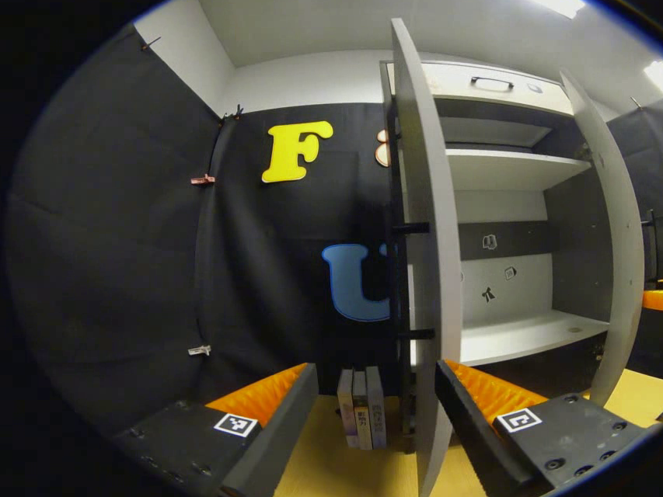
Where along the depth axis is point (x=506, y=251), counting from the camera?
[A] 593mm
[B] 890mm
A
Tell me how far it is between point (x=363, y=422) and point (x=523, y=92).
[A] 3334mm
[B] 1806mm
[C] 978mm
C
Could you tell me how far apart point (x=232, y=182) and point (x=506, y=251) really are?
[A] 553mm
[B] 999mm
B
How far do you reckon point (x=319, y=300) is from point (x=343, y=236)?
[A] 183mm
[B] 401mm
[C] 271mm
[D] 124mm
C
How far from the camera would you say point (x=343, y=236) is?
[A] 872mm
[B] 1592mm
A
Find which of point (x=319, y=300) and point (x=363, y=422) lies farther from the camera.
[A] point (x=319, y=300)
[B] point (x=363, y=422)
A
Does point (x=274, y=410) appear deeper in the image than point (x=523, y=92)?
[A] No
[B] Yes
A
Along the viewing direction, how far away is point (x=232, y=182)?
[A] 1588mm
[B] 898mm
B
